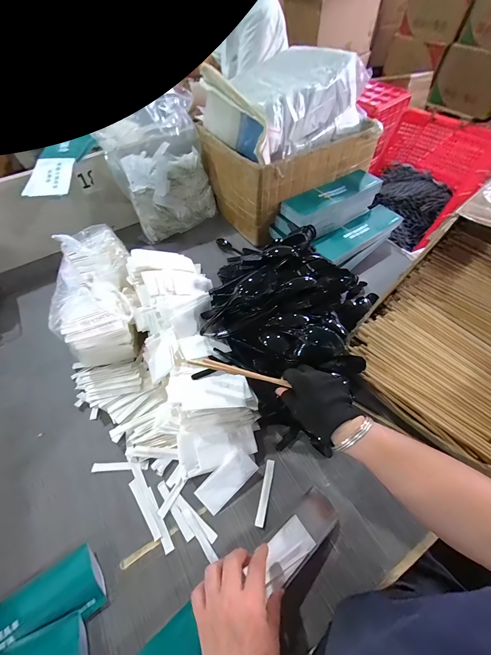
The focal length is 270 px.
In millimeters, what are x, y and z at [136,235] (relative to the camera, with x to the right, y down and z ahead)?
(-330, -278, 823)

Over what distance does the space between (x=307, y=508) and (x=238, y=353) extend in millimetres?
259

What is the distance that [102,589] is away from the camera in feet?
1.19

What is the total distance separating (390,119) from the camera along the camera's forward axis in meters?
1.56

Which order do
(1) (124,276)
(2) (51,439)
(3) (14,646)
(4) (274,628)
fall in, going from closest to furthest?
(4) (274,628)
(3) (14,646)
(2) (51,439)
(1) (124,276)

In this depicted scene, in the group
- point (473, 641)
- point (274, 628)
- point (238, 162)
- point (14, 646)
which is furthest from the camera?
point (238, 162)

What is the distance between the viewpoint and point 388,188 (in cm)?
143.0

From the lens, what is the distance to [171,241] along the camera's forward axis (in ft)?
2.61

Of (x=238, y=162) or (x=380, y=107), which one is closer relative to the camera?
(x=238, y=162)

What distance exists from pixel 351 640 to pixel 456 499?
0.17m

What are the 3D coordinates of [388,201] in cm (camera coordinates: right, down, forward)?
(77.7, -68.2, 147.4)

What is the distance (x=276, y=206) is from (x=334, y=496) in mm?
631

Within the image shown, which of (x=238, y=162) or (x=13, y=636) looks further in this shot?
(x=238, y=162)

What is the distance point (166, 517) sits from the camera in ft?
1.34

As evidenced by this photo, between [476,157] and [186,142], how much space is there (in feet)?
4.57

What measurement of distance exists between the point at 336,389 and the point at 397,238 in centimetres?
143.3

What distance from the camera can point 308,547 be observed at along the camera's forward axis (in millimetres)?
376

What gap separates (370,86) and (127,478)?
7.503 feet

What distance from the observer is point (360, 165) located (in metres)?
0.77

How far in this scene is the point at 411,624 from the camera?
0.731 ft

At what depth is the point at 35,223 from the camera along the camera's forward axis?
26.81 inches

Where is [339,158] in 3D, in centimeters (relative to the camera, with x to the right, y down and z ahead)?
(24.3, -43.4, 70.0)

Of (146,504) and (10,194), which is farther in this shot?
(10,194)
